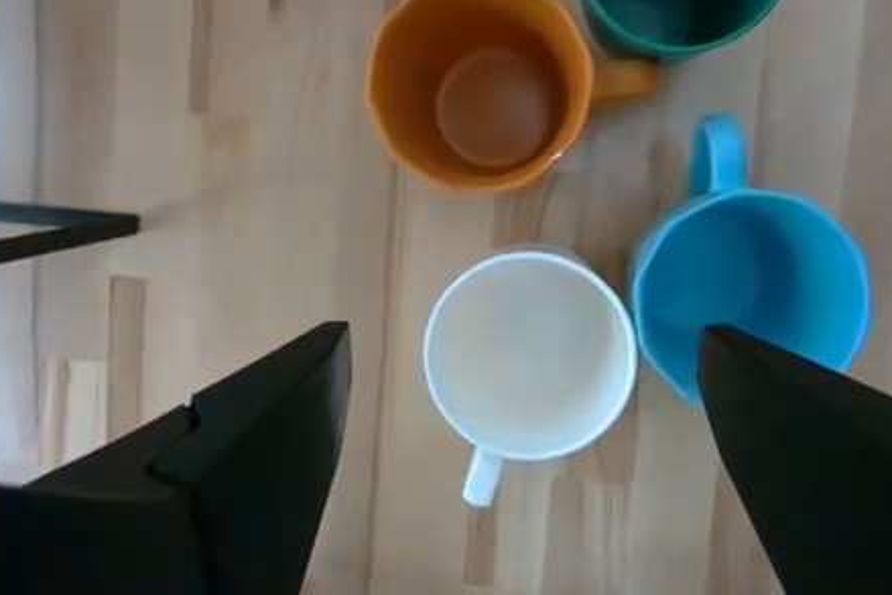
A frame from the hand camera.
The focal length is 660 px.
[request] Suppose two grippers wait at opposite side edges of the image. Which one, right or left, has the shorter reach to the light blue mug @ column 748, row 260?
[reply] right
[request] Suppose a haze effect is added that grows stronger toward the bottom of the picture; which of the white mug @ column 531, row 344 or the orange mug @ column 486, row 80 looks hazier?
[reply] the white mug
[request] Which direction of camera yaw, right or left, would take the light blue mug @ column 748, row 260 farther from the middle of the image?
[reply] left
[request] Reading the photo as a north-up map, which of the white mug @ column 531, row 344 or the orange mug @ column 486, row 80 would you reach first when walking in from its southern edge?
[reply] the white mug
